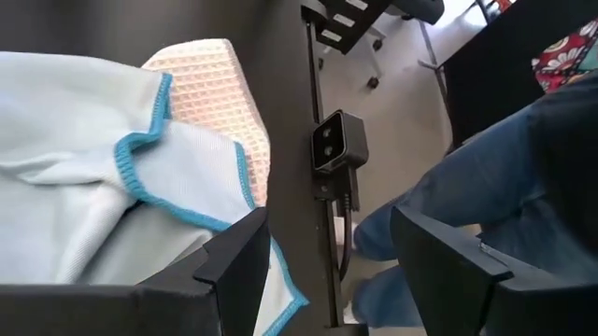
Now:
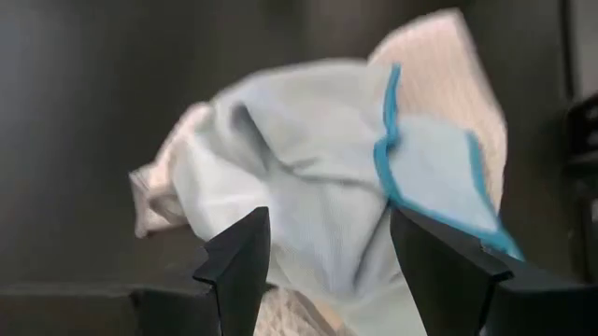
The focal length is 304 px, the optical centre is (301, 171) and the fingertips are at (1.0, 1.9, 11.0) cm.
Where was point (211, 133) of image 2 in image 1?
out of view
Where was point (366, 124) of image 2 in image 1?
[127, 127]
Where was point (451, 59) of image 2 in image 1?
[224, 78]
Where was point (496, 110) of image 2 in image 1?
[262, 128]
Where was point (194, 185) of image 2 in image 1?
out of view
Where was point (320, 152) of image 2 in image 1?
[60, 153]
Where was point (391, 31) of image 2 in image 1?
[167, 46]
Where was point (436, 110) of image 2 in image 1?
[210, 123]
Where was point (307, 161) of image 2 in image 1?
[41, 163]
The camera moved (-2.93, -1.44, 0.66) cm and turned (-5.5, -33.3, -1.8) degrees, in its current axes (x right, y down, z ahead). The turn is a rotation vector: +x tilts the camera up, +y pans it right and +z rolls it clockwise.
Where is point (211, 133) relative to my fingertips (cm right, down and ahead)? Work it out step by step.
Match in image 1: out of view, so can't triangulate
Depth: about 17.2 cm
Right of the camera = (x - centre x) * depth / focal length = (211 - 301) * 17.2 / 304 = -5.1 cm
Down from the camera = (y - centre y) * depth / focal length = (133 - 171) * 17.2 / 304 = -2.1 cm
Offset = (right, down, depth) - fingertips = (-5.1, -2.1, 17.2) - (1.0, 1.9, 11.0) = (-6.1, -4.0, 6.2) cm
If I closed now, would that point be between the fingertips? no
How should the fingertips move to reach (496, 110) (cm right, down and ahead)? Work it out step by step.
Match in image 1: (262, 128)
Lens distortion: too large to triangulate
Depth: about 21.2 cm
Right of the camera: about 13.8 cm
Down from the camera: about -4.3 cm
Offset = (right, down, depth) - fingertips = (13.8, -4.3, 21.2) - (1.0, 1.9, 11.0) = (12.8, -6.2, 10.2) cm
If I closed now, would that point be between the fingertips? no
